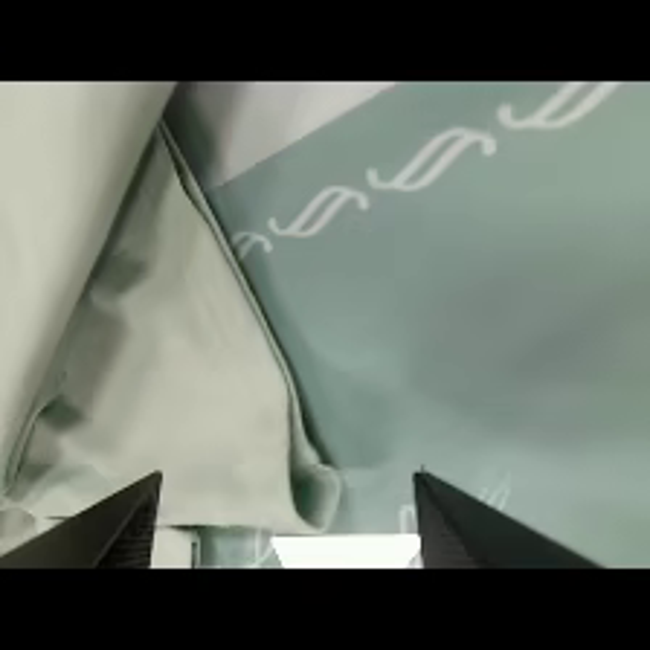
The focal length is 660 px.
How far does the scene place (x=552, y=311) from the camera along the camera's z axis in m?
0.160

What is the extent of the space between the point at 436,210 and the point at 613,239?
4.2 centimetres

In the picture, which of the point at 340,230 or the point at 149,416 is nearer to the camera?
the point at 340,230

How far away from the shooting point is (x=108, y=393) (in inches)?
10.55

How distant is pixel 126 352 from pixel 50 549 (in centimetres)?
12.3

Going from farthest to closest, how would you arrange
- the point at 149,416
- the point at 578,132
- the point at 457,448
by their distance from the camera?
the point at 149,416, the point at 457,448, the point at 578,132

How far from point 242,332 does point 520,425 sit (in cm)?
9.4

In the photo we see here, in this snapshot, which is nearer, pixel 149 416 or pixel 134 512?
pixel 134 512

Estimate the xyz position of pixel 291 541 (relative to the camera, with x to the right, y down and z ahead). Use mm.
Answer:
(4, 71, 262)

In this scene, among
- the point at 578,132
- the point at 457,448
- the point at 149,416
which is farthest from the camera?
the point at 149,416

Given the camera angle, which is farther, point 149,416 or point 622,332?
point 149,416

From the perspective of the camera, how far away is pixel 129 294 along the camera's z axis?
0.779 ft

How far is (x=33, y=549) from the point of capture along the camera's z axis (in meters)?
0.139

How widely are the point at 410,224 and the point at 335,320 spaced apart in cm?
4.1

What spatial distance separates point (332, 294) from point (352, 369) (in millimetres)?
25

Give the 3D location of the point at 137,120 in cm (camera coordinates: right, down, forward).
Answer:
(-4.2, -6.9, 19.2)

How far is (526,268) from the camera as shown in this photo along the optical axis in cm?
16.0

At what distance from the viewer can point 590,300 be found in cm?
15.4

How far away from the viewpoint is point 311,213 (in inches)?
7.56

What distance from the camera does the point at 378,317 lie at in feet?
0.629

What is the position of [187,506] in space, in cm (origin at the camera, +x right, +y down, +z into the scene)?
(-4.0, 6.1, 27.9)

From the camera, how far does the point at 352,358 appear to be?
20.4cm

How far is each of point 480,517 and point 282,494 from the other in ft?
0.321
